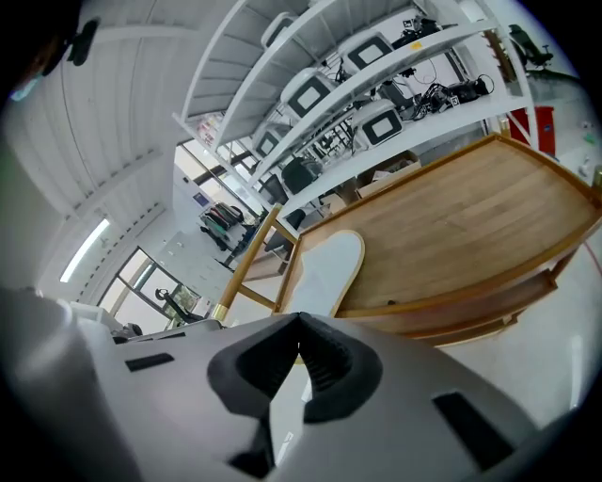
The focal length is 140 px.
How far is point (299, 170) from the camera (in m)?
1.11
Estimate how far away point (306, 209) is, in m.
1.70
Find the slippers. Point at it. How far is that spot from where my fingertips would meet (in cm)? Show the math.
Where the fingertips would meet: at (290, 312), depth ≈ 10.7 cm
Slippers: at (331, 263), depth ≈ 24.7 cm
Forward = object depth - fingertip depth = 24.7 - 10.7 = 14.0 cm
Right of the fingertips ≈ 6.3 cm
Down from the fingertips ≈ -2.2 cm
Distance = √(forward² + right² + down²) = √(14.0² + 6.3² + (-2.2)²) = 15.5 cm
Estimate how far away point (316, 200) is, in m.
1.60
